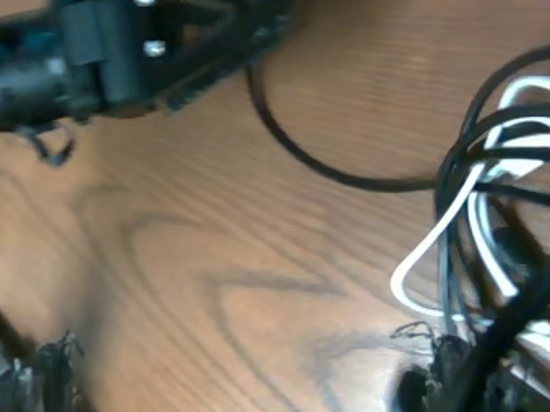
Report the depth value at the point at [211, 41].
22.6 cm, roughly.
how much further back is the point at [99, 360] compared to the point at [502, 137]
Something like 20.6 cm.
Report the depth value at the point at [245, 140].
Depth: 34.3 cm.
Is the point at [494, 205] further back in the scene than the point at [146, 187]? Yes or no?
no
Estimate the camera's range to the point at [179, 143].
38.9 cm, roughly.
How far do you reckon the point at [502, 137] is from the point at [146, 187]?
It comes to 26.9 cm.
